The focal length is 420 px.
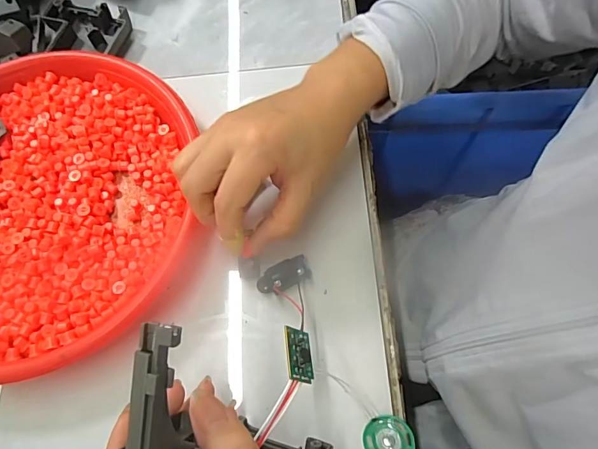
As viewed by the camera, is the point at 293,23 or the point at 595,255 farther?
the point at 293,23

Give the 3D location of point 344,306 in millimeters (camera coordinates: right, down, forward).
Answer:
(30, 55, 280)

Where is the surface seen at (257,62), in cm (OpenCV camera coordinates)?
(-3.8, -14.0, 36.8)

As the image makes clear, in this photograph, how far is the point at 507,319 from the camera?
212mm

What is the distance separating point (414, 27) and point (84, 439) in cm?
34.2

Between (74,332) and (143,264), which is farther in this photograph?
(143,264)

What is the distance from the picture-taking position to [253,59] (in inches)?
14.56

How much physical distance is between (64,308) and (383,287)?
214mm

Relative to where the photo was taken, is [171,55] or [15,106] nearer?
[15,106]

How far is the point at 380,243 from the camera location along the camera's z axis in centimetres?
30.5

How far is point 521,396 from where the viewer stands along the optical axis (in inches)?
9.10

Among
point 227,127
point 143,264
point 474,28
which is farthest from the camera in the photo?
point 474,28

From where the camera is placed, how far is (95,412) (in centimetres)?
25.0

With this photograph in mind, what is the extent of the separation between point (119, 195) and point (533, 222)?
271 millimetres

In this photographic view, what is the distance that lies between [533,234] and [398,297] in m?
0.202

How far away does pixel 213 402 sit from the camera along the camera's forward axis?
0.163m

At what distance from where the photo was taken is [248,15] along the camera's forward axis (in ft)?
1.281

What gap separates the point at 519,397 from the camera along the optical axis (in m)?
0.232

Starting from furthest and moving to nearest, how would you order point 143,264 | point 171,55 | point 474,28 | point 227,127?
point 171,55 > point 474,28 > point 143,264 > point 227,127

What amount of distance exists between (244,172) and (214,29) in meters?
0.223

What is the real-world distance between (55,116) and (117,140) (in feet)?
0.189

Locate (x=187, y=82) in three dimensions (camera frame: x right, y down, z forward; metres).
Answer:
(-0.097, -0.122, 0.360)

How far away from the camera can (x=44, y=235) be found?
28.1 cm
